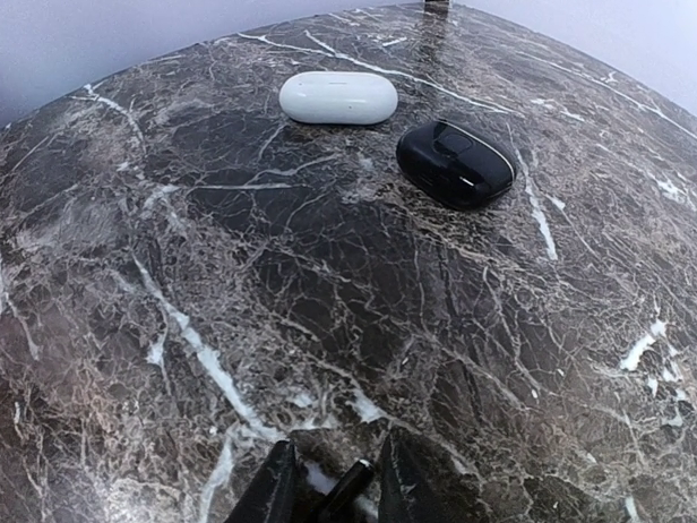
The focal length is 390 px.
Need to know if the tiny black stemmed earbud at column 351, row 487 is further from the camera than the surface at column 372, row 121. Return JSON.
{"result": false}

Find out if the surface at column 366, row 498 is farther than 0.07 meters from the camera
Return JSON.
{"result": true}

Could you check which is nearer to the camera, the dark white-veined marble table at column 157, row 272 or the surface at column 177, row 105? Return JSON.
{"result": "dark white-veined marble table at column 157, row 272"}

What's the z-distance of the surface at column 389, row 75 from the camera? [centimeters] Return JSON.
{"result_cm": 26.3}

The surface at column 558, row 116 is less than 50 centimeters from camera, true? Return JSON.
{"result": true}

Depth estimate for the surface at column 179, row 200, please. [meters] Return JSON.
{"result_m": 0.166}

